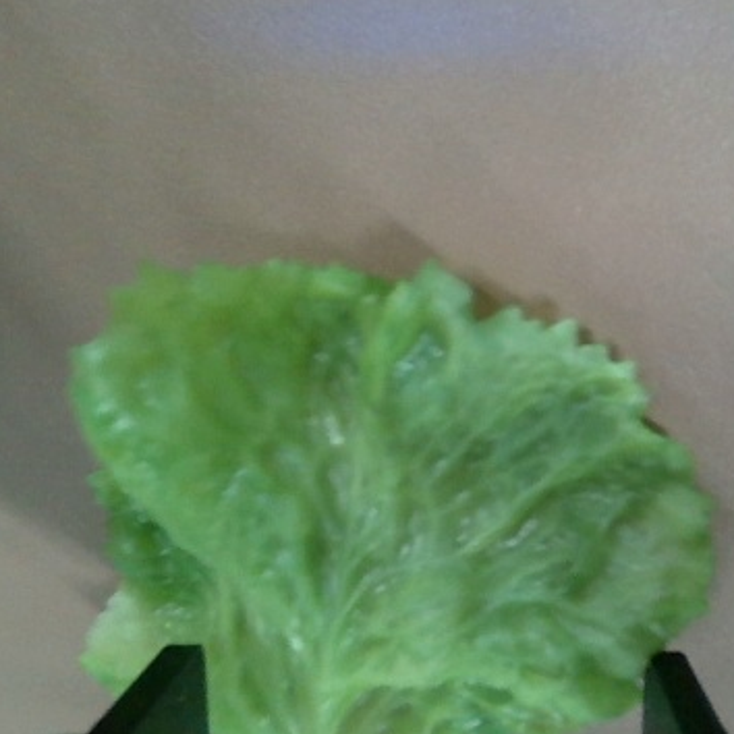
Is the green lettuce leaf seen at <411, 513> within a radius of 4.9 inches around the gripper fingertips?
yes
